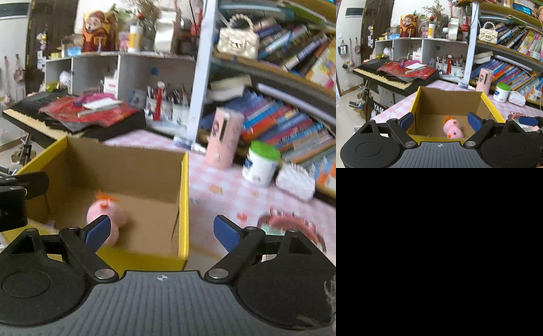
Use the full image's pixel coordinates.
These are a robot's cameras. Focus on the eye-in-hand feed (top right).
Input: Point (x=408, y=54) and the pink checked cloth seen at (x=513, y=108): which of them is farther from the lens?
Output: point (x=408, y=54)
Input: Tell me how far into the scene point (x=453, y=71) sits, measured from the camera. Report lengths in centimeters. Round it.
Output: 88
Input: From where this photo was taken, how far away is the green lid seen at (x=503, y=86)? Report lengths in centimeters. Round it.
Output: 51
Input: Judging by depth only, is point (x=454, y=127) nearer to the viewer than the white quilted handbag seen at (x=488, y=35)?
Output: yes
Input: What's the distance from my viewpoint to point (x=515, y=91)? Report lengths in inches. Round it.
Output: 23
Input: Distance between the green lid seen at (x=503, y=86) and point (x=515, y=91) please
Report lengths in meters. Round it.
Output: 0.20
